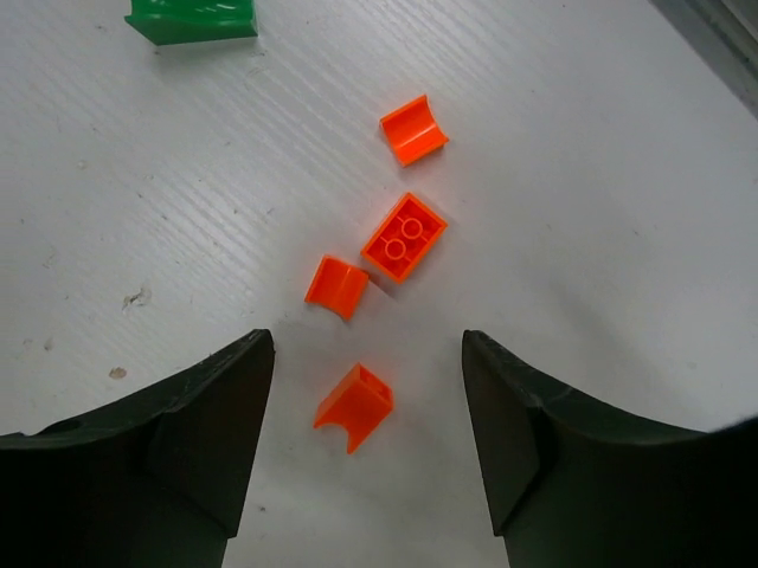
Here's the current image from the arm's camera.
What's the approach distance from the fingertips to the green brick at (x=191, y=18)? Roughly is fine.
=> 62 millimetres
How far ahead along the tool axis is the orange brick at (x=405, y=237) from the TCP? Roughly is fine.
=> 22 millimetres
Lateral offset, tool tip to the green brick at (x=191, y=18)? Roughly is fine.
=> 49 millimetres to the left
